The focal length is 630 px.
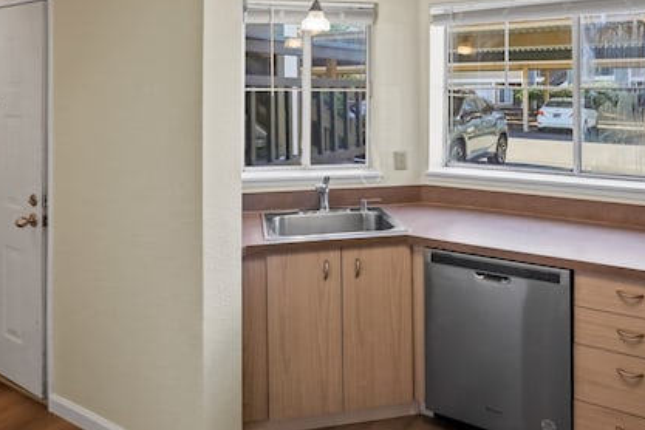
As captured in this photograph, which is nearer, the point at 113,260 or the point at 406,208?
the point at 113,260

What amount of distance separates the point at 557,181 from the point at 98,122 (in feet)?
7.14

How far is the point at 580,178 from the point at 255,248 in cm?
167

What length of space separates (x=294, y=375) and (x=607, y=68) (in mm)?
2090

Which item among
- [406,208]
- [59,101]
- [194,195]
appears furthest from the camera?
[406,208]

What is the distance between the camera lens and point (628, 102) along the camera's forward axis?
296 cm

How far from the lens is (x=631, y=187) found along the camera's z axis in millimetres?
2895

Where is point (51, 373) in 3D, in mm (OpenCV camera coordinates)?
(-1261, 740, 3137)

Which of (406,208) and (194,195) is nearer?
(194,195)

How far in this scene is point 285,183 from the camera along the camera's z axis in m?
3.42

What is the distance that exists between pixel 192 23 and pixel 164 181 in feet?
2.03

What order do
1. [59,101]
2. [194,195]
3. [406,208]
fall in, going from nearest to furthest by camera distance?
1. [194,195]
2. [59,101]
3. [406,208]

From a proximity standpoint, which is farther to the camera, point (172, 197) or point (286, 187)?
point (286, 187)

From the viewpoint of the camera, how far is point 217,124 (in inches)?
96.5

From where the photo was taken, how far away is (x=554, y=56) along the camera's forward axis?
3.17 meters

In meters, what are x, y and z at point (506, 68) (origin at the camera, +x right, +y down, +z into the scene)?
(1.00, -0.79, 3.34)

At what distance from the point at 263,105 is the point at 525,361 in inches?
74.2

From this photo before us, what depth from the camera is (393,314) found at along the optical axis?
2867 mm

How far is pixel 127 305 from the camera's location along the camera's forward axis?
2.76 metres

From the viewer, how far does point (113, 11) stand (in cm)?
267

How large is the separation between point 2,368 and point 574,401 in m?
2.83

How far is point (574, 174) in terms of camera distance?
124 inches

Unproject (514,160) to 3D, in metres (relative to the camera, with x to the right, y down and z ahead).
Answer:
(1.05, -0.30, 3.39)
